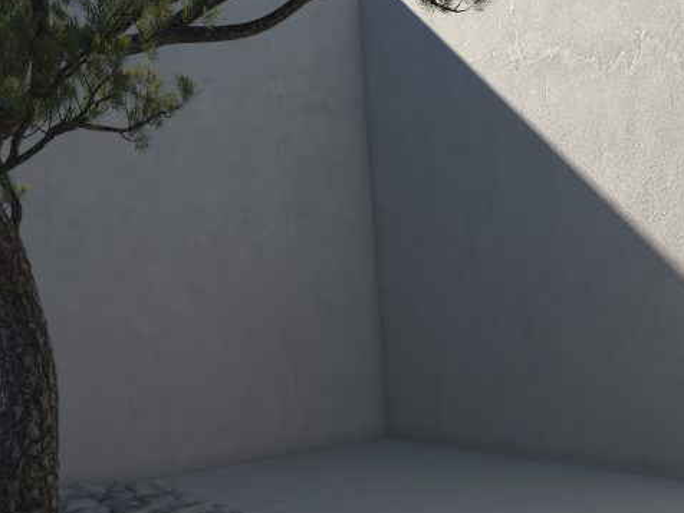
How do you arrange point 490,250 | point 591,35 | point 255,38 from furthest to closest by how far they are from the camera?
1. point 255,38
2. point 490,250
3. point 591,35

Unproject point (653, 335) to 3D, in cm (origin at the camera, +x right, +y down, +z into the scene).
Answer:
(138, 35, 558)

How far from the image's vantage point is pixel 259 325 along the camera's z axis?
6.86m

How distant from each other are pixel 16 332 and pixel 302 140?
4041 millimetres

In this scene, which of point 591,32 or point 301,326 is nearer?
point 591,32

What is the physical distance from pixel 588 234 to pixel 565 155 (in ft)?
1.30

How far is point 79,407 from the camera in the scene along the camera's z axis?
628cm

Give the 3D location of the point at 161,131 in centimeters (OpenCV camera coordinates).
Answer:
(-92, -64, 658)

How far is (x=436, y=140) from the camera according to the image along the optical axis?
22.2ft

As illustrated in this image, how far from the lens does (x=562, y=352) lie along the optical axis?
19.9 feet

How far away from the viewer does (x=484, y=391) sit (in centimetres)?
656

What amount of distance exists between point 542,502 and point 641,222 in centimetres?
133

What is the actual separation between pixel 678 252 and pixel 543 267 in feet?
2.80

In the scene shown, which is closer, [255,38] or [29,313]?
[29,313]

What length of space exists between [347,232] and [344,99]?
2.45 feet

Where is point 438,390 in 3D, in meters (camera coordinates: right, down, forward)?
(0.53, 0.73, 6.88)

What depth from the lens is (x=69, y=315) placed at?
20.6 ft

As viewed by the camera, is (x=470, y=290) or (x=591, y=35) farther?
(x=470, y=290)

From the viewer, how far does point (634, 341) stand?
223 inches

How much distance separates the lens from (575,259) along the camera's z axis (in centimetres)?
595

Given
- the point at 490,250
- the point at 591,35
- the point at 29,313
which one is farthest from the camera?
the point at 490,250

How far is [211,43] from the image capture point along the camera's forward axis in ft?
22.2

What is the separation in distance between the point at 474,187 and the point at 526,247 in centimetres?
49
